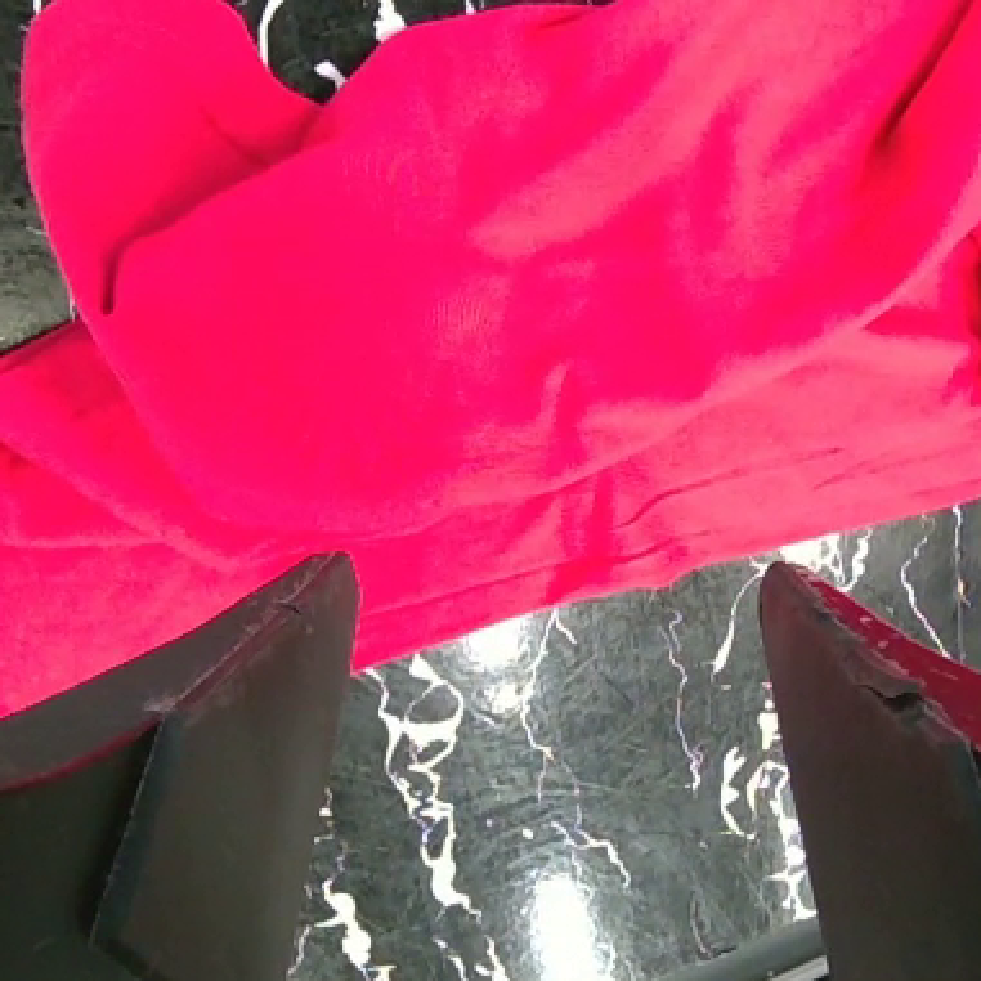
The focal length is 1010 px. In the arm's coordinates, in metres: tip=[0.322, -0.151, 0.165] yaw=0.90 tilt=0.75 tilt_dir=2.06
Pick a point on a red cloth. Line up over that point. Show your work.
Red cloth: at (964, 191)
Going straight down, the gripper lands at: (410, 452)
Error right in the picture ≈ 0.153 m
Error up in the picture ≈ 0.068 m
Picture right, in the arm's axes = (cos(yaw), sin(yaw)) = (cos(0.90), sin(0.90)) = (0.622, 0.783)
Picture up, in the arm's axes = (-sin(yaw), cos(yaw)) = (-0.783, 0.622)
Move = error right · picture right + error up · picture up = 0.153 · (0.622, 0.783) + 0.068 · (-0.783, 0.622) = (0.042, 0.162) m
New position = tip + move = (0.322, -0.151) + (0.042, 0.162) = (0.364, 0.011) m
Length of the move = √(0.042² + 0.162²) = 0.167 m
Lined up already (within 0.02 m)? 0.167 ≥ 0.02, so no
